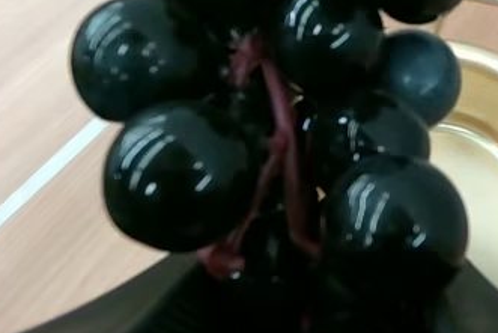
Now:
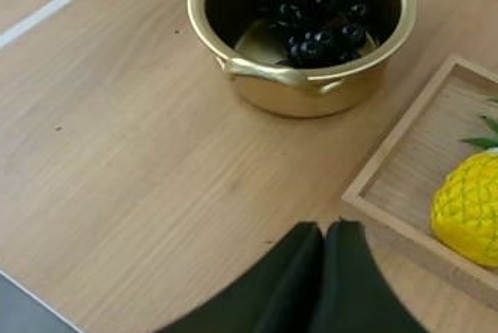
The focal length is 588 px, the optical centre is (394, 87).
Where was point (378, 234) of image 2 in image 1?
out of view
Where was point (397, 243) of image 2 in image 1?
out of view
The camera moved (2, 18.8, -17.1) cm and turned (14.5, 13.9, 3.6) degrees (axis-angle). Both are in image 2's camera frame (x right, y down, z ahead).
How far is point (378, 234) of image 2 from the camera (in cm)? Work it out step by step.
Match in image 1: out of view, so can't triangulate
Depth ≈ 38.0 cm
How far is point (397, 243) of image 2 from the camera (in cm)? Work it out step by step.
Match in image 1: out of view, so can't triangulate
Depth ≈ 37.3 cm
